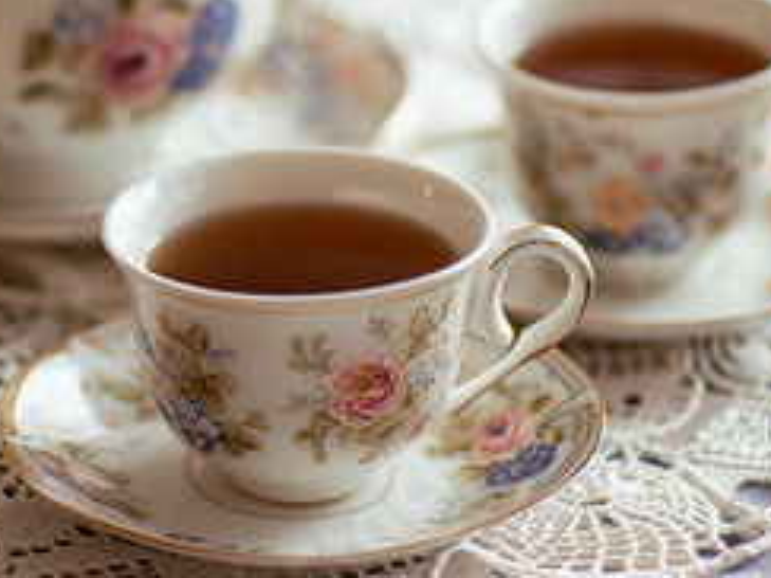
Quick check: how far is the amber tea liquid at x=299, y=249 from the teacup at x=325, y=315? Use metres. 0.045 metres
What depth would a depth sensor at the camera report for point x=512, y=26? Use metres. 0.760 metres
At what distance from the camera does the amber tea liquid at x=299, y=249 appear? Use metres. 0.641 metres
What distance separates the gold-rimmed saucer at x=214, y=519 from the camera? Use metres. 0.621 metres
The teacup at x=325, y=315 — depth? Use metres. 0.598 metres
